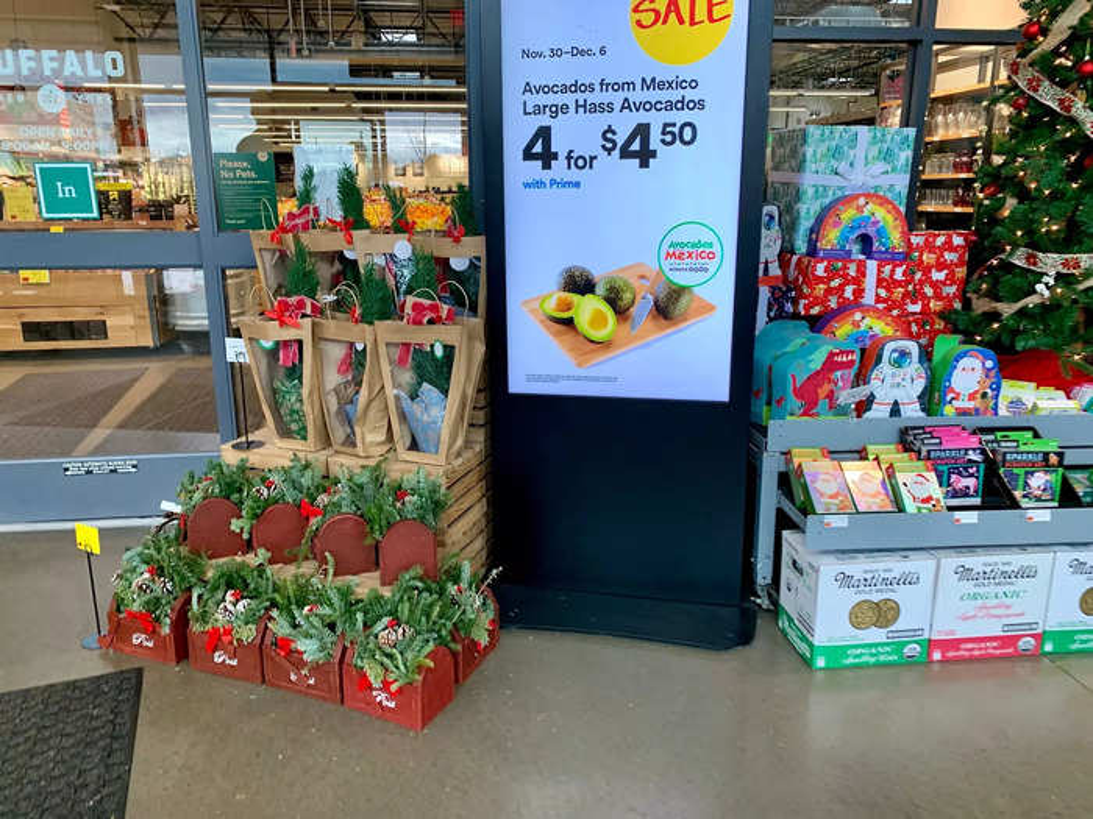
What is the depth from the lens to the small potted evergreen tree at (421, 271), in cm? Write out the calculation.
Edges: (428, 253), (419, 296)
Actual span parallel to the image plane ≈ 14.9 cm
Span in the image = √((428 - 419)² + (296 - 253)²) = 44 px
Focal length ≈ 800 px
Distance from the camera = focal length · actual span / span in the image = 800 · 14.9 / 44 = 270.9 cm
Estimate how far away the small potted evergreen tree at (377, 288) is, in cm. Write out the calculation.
Edges: (373, 261), (378, 321)
Actual span parallel to the image plane ≈ 20.3 cm
Span in the image = √((378 - 373)² + (321 - 261)²) = 60 px
Distance from the camera = focal length · actual span / span in the image = 800 · 20.3 / 60 = 270.7 cm
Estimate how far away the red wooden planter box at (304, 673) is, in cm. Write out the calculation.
Edges: (262, 658), (341, 672)
Actual span parallel to the image plane ≈ 25.1 cm
Span in the image = √((341 - 262)² + (672 - 658)²) = 80 px
Distance from the camera = focal length · actual span / span in the image = 800 · 25.1 / 80 = 251.0 cm
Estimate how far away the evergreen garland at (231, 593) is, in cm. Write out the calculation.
Edges: (232, 557), (232, 645)
Actual span parallel to the image plane ≈ 28.3 cm
Span in the image = 645 - 557 = 88 px
Distance from the camera = focal length · actual span / span in the image = 800 · 28.3 / 88 = 257.3 cm
